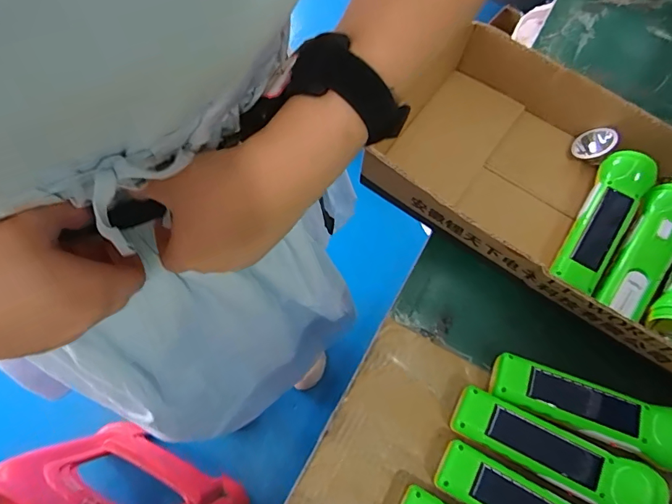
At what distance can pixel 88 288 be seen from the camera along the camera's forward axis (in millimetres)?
235

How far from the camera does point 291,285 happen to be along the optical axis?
1.480 feet

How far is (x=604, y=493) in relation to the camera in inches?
14.05

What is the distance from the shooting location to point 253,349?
1.788 ft

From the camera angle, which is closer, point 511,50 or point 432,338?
point 432,338

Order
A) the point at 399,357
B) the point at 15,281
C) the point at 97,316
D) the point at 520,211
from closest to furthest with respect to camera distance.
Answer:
the point at 15,281, the point at 97,316, the point at 399,357, the point at 520,211

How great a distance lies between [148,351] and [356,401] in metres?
0.200

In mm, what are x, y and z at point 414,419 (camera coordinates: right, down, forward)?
(73, 157, 414)

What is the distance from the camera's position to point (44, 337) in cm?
23.8

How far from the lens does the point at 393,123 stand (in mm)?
244

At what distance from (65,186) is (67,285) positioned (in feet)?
0.180

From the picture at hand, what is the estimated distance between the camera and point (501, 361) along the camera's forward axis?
407mm

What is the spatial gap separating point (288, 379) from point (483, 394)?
404 millimetres

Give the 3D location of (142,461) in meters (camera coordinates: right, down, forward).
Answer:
(-0.388, 0.422, 0.882)

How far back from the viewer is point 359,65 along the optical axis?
22.2 centimetres

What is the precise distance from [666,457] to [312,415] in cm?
75.4

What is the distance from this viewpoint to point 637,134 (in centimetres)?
47.6

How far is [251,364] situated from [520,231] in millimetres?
369

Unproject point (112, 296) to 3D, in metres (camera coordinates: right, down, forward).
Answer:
(-0.127, 0.025, 0.248)

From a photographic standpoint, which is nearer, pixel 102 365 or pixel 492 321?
pixel 102 365

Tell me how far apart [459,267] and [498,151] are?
0.148 metres

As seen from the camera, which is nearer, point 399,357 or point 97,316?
point 97,316

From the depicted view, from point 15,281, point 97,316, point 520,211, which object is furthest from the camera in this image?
point 520,211
